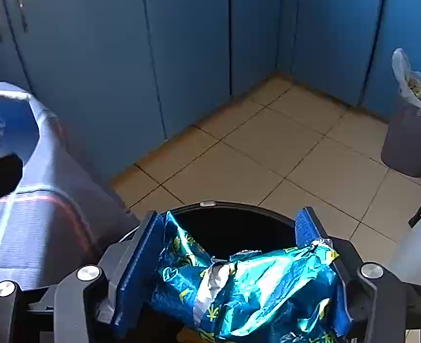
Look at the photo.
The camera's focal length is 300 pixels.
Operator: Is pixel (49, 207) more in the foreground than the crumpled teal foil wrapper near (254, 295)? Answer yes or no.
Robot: No.
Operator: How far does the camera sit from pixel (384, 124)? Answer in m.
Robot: 1.169 m.
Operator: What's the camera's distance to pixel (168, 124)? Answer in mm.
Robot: 1065 mm.
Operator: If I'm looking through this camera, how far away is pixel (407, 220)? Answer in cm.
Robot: 83.6 cm.
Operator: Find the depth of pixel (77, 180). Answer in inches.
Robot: 9.5 in.
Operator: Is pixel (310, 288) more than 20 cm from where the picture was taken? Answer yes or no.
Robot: No.
